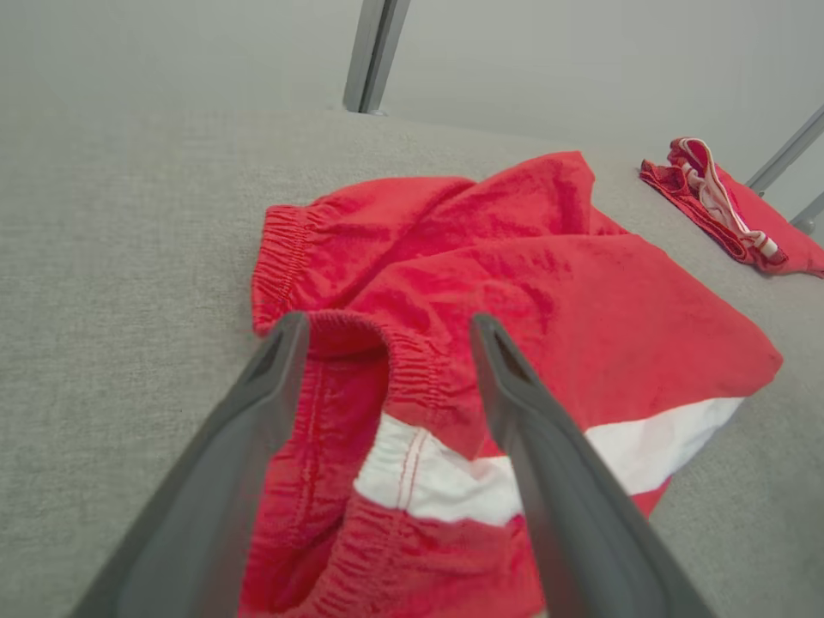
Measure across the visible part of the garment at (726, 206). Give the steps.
Actual size ≈ 17.7 cm
Edges: (668, 156), (801, 271)
Size in pixels = √((801 - 668)² + (271 - 156)²) = 176 px
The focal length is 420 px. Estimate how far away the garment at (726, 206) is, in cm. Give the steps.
Depth = focal length × actual size / size in pixels = 420 × 17.7 / 176 = 42.2 cm
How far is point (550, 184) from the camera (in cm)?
26.4
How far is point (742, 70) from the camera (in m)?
0.818
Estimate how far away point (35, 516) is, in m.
0.127
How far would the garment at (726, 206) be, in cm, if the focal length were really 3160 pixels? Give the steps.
Depth = focal length × actual size / size in pixels = 3160 × 17.7 / 176 = 317.8 cm
